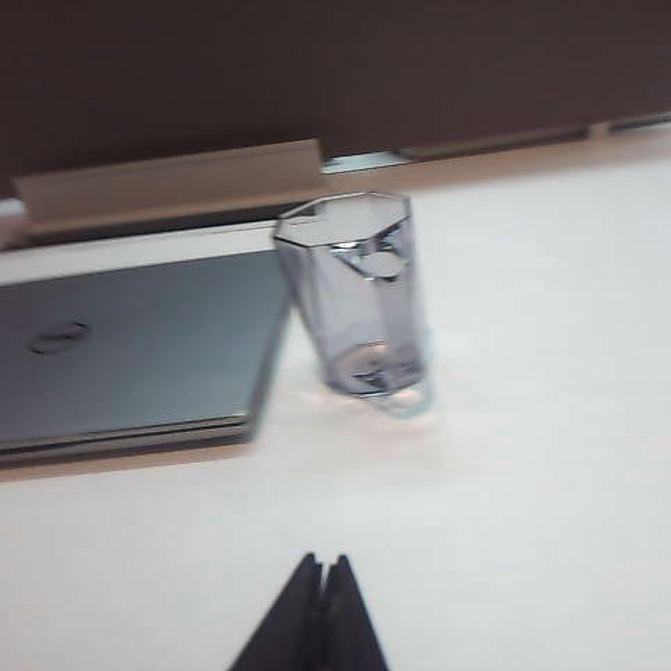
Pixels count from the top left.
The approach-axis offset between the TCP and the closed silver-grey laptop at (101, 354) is 296 millimetres.
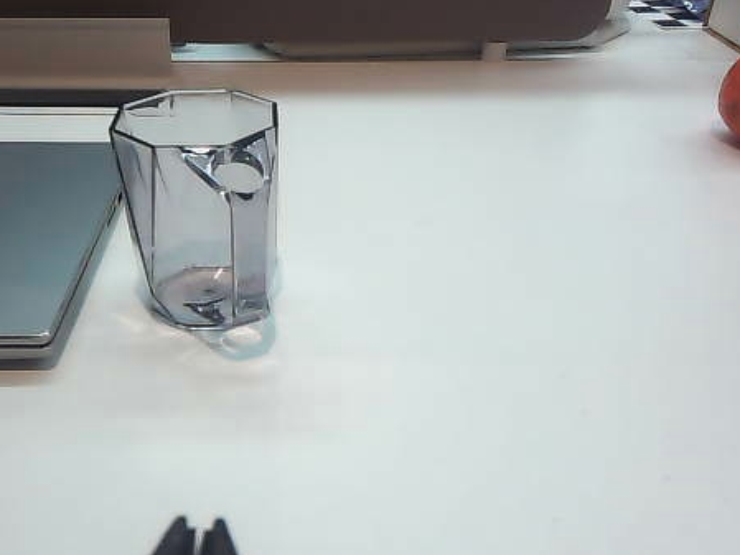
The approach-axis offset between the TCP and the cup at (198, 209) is 229 millimetres.
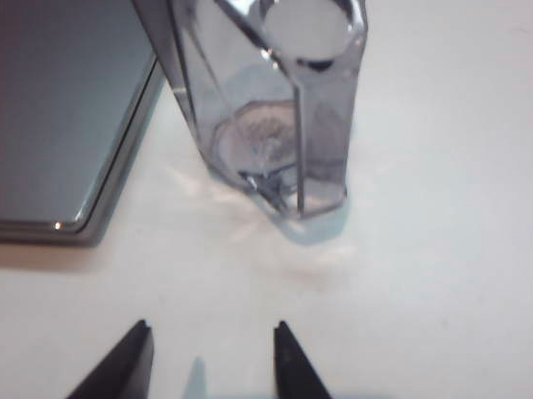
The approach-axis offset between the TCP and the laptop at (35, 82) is 154 millimetres.
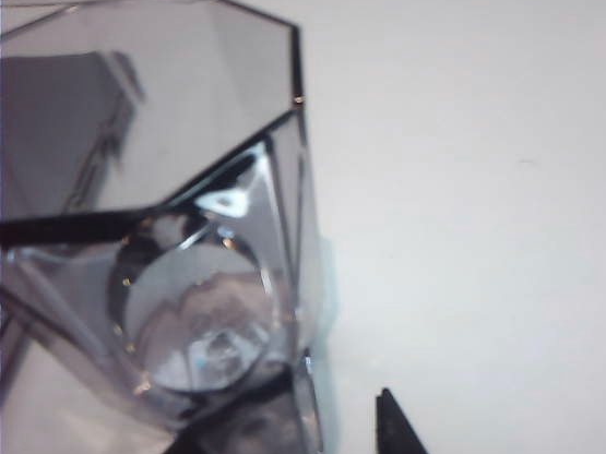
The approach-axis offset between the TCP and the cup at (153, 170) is 144 millimetres.
